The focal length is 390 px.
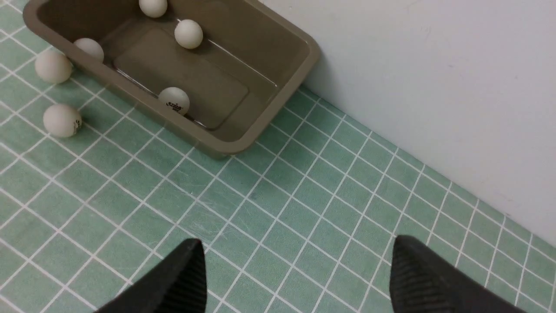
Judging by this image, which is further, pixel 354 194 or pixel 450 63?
pixel 354 194

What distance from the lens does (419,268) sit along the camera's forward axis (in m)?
0.097

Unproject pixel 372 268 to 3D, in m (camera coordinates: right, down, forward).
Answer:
(0.112, 0.137, 0.513)

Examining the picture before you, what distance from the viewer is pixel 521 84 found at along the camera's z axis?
45.3 centimetres

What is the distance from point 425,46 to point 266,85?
0.773 ft

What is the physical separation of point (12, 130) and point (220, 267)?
29.7 cm

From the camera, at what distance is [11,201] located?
435mm

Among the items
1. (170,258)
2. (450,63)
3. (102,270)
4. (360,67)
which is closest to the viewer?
(170,258)

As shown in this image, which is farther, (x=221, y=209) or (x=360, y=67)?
(x=360, y=67)

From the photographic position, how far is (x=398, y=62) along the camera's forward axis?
512 millimetres

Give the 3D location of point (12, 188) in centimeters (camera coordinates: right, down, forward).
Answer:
(-30.6, 2.8, 44.1)

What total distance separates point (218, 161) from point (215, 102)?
0.094 metres

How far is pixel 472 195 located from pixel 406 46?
270 millimetres

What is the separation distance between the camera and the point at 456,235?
57.1cm

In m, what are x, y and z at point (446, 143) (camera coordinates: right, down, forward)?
(0.230, -0.029, 0.568)

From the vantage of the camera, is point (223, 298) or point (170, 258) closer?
point (170, 258)

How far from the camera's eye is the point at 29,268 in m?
0.410

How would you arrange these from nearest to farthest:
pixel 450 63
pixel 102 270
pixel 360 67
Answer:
pixel 102 270
pixel 450 63
pixel 360 67

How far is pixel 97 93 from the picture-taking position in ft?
1.718

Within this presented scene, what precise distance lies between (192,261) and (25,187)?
0.438 m

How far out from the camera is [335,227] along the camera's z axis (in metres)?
0.526

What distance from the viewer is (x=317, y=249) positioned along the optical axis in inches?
19.84

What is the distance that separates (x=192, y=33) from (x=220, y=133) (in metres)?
0.154
